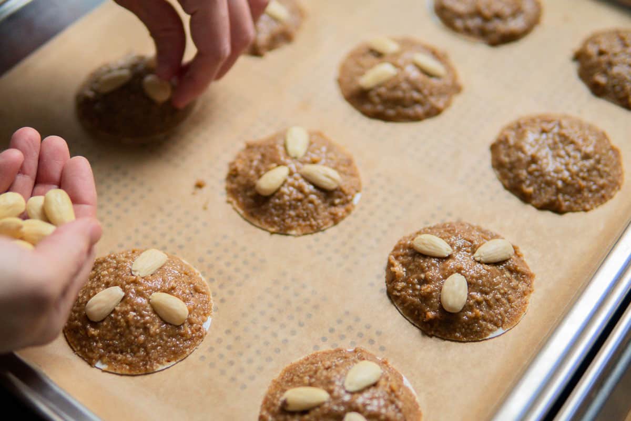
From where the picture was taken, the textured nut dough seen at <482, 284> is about 406mm away.
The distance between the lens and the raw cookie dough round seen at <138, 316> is 392mm.
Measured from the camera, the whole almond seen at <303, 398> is 366mm away.
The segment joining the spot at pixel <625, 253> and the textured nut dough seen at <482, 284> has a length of 68mm.
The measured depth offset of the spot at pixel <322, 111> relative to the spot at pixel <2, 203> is 125mm.
